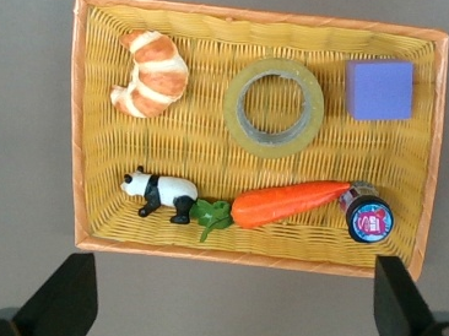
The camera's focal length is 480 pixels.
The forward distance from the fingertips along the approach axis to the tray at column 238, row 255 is 362 millimeters.
